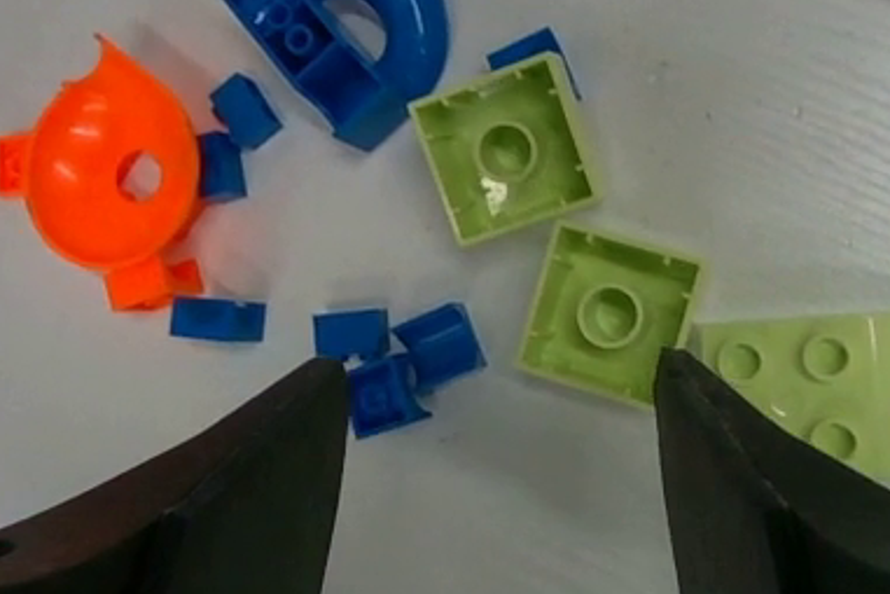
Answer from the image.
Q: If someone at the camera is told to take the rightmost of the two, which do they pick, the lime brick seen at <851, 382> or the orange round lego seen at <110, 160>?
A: The lime brick.
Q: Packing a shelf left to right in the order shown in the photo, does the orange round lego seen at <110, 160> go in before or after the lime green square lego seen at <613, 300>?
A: Before.
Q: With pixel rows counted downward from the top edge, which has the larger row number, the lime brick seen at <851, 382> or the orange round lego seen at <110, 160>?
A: The lime brick.
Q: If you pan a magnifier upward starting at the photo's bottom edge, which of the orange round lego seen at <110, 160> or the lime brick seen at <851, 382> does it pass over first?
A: The lime brick.
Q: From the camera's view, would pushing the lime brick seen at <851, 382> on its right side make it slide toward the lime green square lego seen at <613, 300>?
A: Yes.
